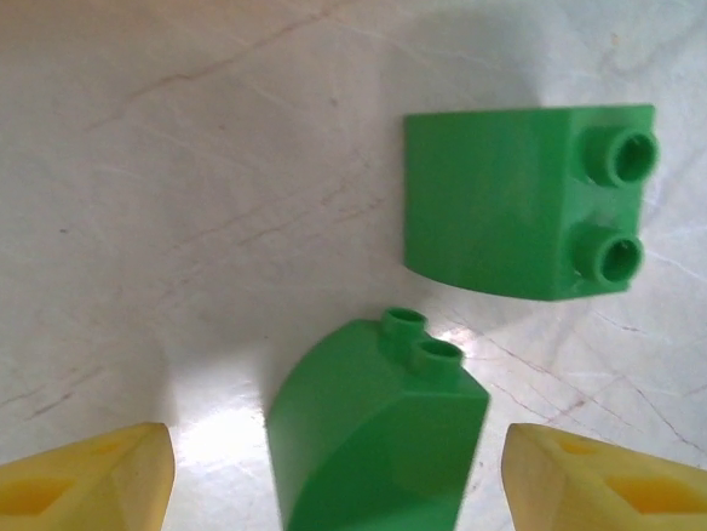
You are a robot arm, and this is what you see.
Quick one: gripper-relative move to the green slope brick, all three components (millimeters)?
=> right 6 millimeters, then up 14 millimeters, then back 11 millimeters
